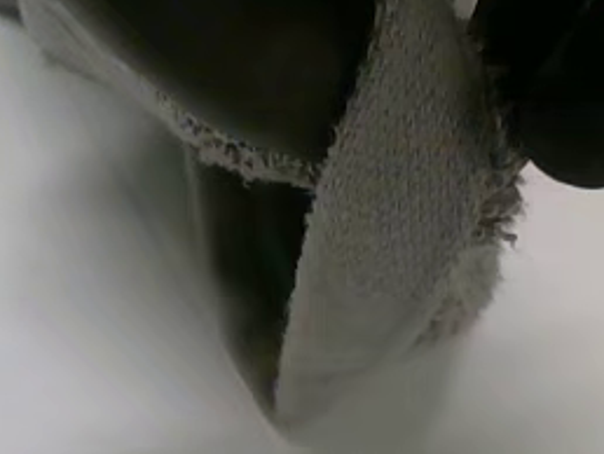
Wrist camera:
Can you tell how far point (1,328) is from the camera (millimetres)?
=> 246 millimetres
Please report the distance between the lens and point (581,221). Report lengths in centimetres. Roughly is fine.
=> 36 centimetres
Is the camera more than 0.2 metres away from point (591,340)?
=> Yes
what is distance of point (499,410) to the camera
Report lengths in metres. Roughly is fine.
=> 0.28 metres
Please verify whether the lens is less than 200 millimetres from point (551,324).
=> No
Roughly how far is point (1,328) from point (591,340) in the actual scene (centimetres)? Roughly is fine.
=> 19 centimetres
